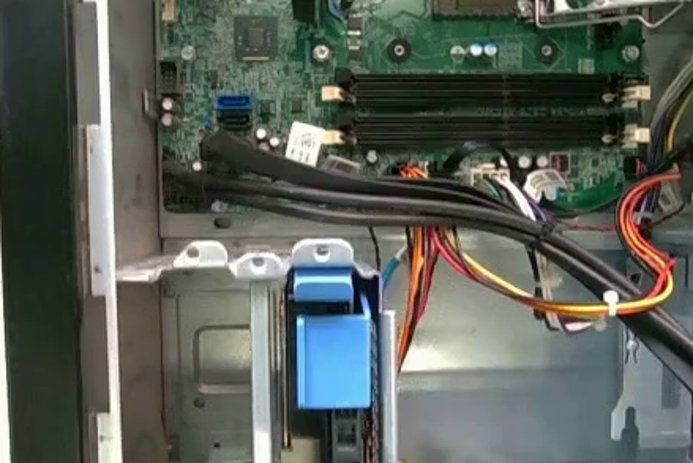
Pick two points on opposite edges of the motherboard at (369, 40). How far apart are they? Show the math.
Real span ≈ 24.4 cm
Edge pixels: (157, 40), (641, 40)
Span in pixels = 641 - 157 = 484 px
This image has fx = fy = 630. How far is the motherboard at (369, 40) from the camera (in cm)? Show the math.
Distance from the camera = focal length × real span / span in pixels = 630 × 24.4 / 484 = 31.8 cm
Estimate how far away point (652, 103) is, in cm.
32.3
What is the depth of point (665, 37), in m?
0.325
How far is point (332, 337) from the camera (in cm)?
17.8
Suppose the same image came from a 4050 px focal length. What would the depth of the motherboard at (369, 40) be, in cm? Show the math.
Distance from the camera = focal length × real span / span in pixels = 4050 × 24.4 / 484 = 204.2 cm
